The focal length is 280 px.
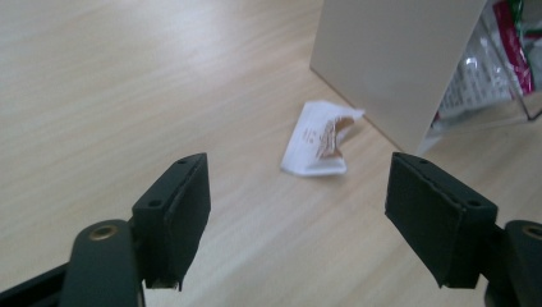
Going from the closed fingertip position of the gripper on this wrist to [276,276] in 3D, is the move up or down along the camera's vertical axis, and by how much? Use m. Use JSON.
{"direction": "down", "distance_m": 0.070}

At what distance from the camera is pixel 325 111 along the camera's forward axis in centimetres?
23.2

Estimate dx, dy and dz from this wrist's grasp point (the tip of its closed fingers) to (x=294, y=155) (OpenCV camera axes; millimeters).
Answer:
(8, -6, 101)

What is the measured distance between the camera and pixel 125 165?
0.203m

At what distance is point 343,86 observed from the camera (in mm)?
244

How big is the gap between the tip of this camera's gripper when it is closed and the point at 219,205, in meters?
0.097

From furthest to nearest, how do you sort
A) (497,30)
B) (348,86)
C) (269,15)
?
(269,15) → (348,86) → (497,30)

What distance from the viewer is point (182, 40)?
275 mm

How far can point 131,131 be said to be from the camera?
218 millimetres

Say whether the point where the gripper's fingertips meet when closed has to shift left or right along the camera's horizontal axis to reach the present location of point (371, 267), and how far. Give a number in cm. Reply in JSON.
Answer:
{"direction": "right", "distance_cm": 5.6}

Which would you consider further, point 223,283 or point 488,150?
point 488,150

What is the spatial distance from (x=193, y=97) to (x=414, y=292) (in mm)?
219

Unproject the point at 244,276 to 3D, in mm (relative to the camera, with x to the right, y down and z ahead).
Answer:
(-17, 77, 173)

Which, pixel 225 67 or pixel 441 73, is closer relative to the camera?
pixel 441 73

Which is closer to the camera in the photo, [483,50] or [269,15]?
[483,50]

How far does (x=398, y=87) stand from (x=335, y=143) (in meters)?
0.060

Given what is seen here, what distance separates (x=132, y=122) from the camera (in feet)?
0.727

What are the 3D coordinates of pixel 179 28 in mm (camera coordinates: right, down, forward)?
(-94, -128, 284)

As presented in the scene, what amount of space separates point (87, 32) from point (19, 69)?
6.7cm

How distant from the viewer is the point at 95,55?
0.255 meters

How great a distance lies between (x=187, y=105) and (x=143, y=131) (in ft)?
0.133

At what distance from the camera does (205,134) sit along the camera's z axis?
0.725 feet

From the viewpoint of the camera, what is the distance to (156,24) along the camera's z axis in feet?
0.931

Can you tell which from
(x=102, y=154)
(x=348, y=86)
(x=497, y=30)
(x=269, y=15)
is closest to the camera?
(x=497, y=30)

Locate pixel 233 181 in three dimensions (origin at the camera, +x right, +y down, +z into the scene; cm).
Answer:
(-2.8, 2.0, 20.4)

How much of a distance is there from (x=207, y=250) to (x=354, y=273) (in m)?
0.096

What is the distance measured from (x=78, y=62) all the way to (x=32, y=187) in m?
0.123
